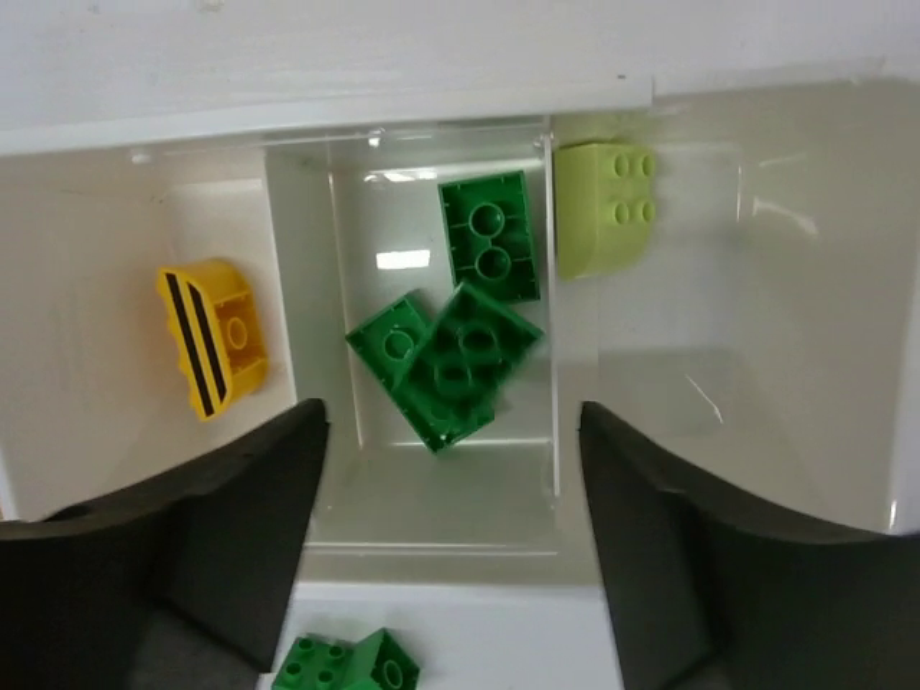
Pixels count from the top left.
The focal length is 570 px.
To drag the green legos away from the orange-yellow brick at 213,335, should I pull it leftward in the picture?
A: yes
B: no
Answer: B
Which way would a fan aimed from the green legos at the orange-yellow brick at 213,335 push the air, right or left as seen by the camera?
A: right
B: left
Answer: B
